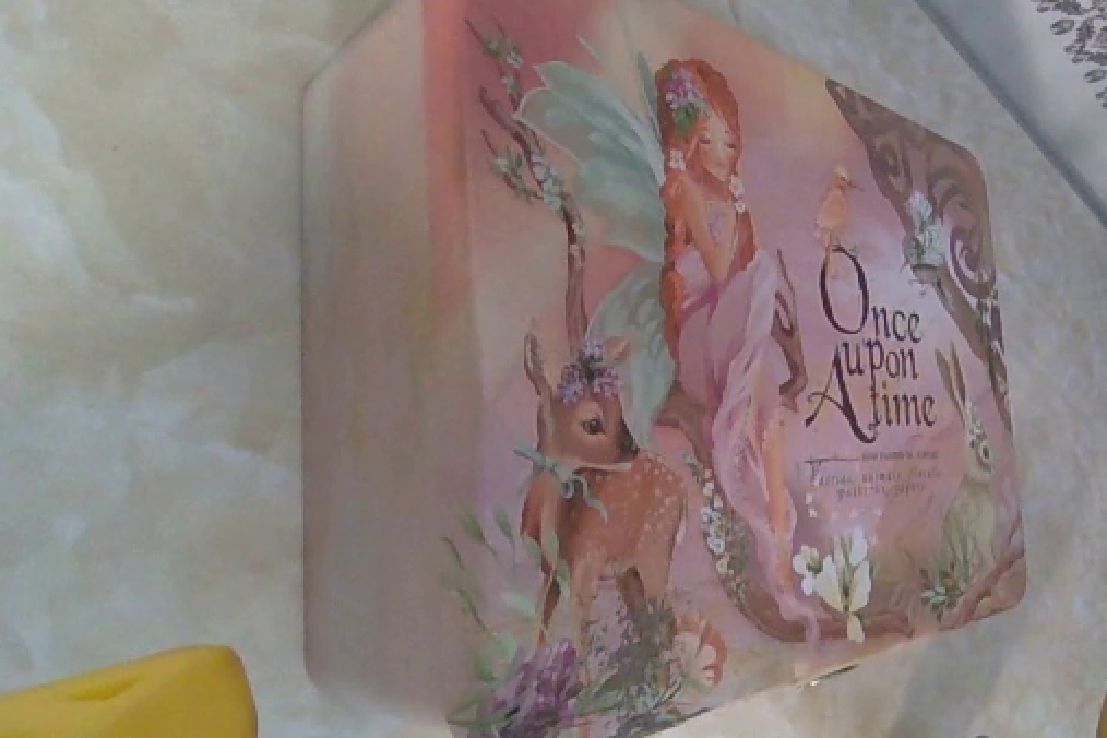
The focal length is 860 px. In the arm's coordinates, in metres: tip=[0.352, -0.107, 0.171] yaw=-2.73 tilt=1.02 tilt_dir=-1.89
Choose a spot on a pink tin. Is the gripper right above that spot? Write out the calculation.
Pink tin: pixel (706, 356)
Going straight down, the gripper lands at: (182, 635)
Offset right in the image ≈ 0.083 m
Offset up in the image ≈ 0.067 m
Image right, in the arm's axes = (cos(yaw), sin(yaw)) = (cos(-2.73), sin(-2.73)) = (-0.916, -0.400)
Image up, in the arm's axes = (-sin(yaw), cos(yaw)) = (0.400, -0.916)
Move = offset right · image right + offset up · image up = 0.083 · (-0.916, -0.400) + 0.067 · (0.400, -0.916) = (-0.049, -0.095) m
Target = tip + move = (0.352, -0.107) + (-0.049, -0.095) = (0.303, -0.202) m
Distance to move = √((-0.049)² + (-0.095)²) = 0.107 m
Lined up (within 0.02 m)? 0.107 ≥ 0.02, so no
